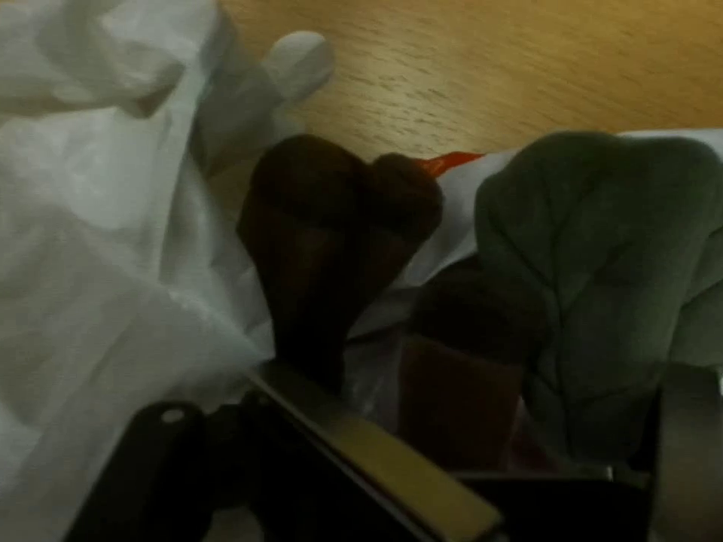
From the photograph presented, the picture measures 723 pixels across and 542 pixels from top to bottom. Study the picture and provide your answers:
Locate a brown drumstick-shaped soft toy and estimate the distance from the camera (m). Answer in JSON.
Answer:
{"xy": [311, 241], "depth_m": 0.131}

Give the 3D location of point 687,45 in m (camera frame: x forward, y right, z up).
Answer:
(0.208, 0.120, 0.083)

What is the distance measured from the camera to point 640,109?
207 mm

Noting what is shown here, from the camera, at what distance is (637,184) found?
12.2 cm

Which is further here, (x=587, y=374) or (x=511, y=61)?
(x=511, y=61)

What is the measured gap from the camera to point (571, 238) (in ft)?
0.414

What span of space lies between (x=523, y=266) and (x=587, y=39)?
0.392 feet

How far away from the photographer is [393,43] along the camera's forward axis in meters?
0.200

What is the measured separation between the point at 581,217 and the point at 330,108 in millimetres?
105

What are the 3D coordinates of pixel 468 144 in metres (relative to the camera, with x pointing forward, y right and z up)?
(0.202, 0.039, 0.046)

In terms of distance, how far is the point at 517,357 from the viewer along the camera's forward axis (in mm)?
125

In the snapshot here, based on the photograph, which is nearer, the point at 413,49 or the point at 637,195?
the point at 637,195

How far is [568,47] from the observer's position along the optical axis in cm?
20.4

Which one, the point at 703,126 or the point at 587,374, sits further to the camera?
the point at 703,126

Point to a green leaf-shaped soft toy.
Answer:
(605, 263)

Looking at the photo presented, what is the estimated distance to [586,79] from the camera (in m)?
0.204

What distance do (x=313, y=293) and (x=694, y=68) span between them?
17.3 centimetres

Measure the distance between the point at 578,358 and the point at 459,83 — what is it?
0.387ft

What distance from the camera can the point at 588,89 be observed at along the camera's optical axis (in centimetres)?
20.5
